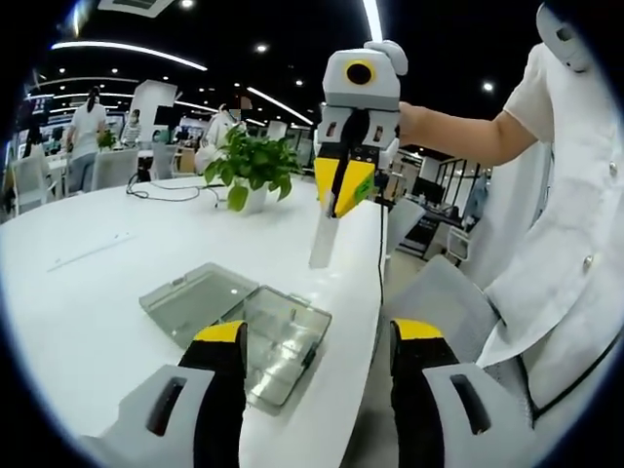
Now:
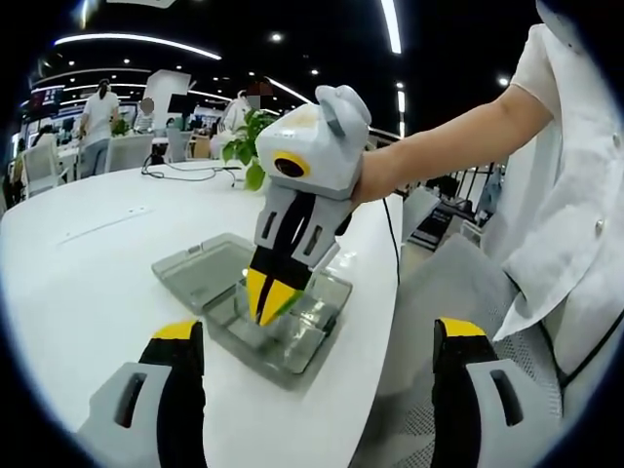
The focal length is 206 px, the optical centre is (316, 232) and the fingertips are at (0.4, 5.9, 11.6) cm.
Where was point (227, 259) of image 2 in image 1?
[209, 291]
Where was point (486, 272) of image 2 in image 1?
[468, 298]
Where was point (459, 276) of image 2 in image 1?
[440, 301]
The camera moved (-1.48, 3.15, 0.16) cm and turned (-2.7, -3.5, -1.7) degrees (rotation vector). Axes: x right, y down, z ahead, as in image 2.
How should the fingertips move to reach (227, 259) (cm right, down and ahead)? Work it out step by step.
Match in image 1: (209, 291)
Lens distortion: too large to triangulate
Depth by eye ≈ 28.8 cm
Right of the camera ≈ -13.4 cm
Down from the camera ≈ 4.0 cm
From the fingertips = (right, down, depth) − fingertips = (-13.4, 4.0, 28.8) − (0.4, 5.9, 11.6) = (-13.8, -1.9, 17.2) cm
Between the fingers? no
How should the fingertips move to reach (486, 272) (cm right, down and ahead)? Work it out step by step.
Match in image 1: (468, 298)
Lens distortion: too large to triangulate
Depth by eye ≈ 20.9 cm
Right of the camera ≈ 23.4 cm
Down from the camera ≈ 5.5 cm
From the fingertips = (right, down, depth) − fingertips = (23.4, 5.5, 20.9) − (0.4, 5.9, 11.6) = (23.0, -0.4, 9.3) cm
Between the fingers? no
